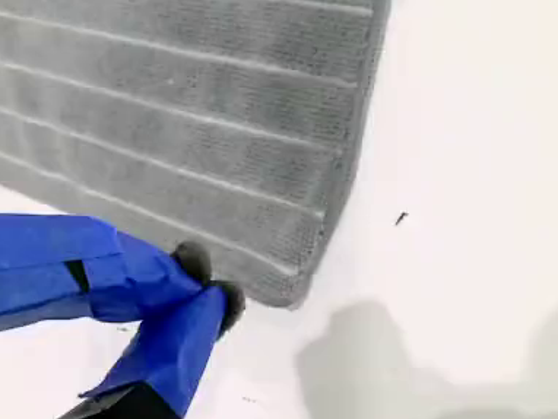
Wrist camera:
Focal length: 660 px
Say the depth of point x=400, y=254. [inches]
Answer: 10 inches.
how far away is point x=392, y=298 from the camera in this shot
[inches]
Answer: 10 inches.
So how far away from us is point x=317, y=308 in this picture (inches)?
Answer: 10 inches.
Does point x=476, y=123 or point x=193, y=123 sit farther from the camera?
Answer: Point x=193, y=123.
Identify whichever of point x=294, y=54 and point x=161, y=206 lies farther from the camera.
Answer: Point x=161, y=206.
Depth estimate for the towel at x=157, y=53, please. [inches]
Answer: 11 inches.
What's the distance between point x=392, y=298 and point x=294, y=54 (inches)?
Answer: 4 inches.
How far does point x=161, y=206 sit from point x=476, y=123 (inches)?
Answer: 6 inches.
